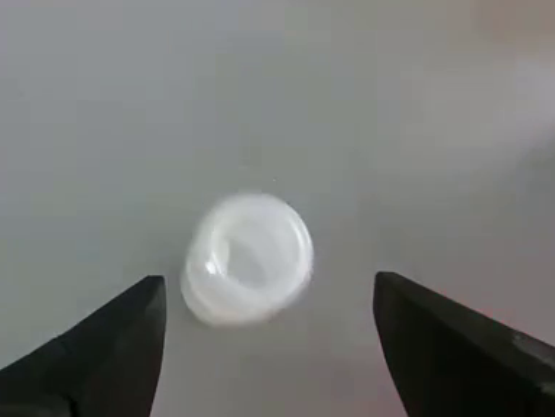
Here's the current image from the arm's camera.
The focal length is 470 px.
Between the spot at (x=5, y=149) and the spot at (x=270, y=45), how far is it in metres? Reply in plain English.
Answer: The direct distance between the spot at (x=270, y=45) and the spot at (x=5, y=149) works out to 0.124 m.
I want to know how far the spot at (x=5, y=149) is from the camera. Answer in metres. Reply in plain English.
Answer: From the viewpoint of this photo, the spot at (x=5, y=149) is 0.175 m away.
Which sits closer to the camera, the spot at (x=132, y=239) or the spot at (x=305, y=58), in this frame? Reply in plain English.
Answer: Out of the spot at (x=132, y=239) and the spot at (x=305, y=58), closest to the camera is the spot at (x=132, y=239).
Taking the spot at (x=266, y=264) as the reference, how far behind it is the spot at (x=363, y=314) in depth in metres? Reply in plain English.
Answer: The range offset of the spot at (x=363, y=314) beyond the spot at (x=266, y=264) is 0.063 m.
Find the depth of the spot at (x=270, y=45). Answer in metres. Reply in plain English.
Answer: Seen from the camera, the spot at (x=270, y=45) lies at a depth of 0.220 m.
